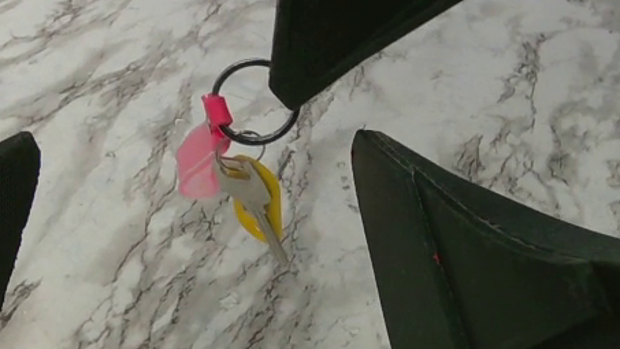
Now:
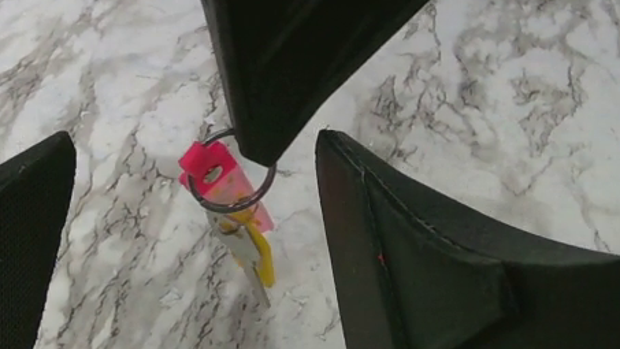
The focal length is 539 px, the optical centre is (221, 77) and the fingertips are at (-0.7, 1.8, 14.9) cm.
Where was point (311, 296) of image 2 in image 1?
[362, 328]
